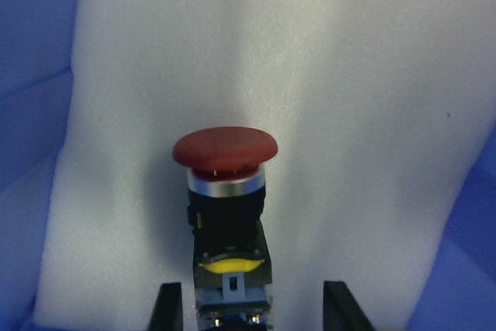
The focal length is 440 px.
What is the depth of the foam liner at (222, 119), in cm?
18.4
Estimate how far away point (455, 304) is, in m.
0.183
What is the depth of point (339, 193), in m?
0.193
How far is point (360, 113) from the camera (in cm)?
18.2
